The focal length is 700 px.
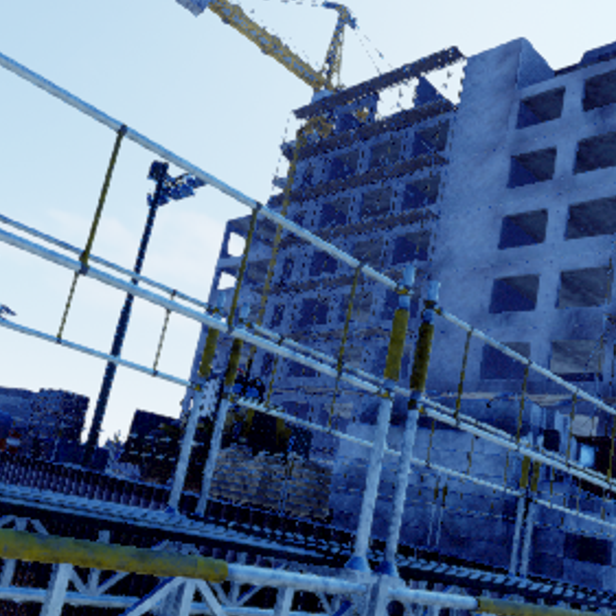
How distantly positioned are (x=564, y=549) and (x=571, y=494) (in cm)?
86

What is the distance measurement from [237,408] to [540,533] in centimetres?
1154

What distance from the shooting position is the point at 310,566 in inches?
124

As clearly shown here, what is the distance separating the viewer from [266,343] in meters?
2.72

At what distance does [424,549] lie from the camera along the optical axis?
12.4m

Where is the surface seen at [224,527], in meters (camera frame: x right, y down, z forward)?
(-0.45, 1.18, 3.66)

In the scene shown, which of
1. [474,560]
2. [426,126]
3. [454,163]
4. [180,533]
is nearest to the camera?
[180,533]

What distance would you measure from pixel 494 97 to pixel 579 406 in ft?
71.5

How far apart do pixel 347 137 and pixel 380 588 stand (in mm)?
53960

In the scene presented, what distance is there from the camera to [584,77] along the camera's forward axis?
1695 inches

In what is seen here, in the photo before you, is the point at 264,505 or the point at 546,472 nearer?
the point at 546,472

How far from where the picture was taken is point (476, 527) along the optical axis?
40.5ft

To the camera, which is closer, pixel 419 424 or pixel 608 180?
pixel 419 424

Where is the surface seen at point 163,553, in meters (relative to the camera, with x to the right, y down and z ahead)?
(-0.50, 0.84, 2.32)

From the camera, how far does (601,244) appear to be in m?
38.5

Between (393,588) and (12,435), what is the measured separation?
27365 mm

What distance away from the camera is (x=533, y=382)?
3832cm

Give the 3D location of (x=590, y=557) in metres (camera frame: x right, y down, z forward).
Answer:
(4.32, 3.89, 10.95)

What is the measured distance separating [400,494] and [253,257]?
57373 millimetres

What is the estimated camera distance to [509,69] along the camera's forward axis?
155ft

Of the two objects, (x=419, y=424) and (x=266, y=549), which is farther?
(x=419, y=424)

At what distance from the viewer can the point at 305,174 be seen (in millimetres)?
59314

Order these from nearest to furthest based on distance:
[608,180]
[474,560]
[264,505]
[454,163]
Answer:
[474,560] → [264,505] → [608,180] → [454,163]
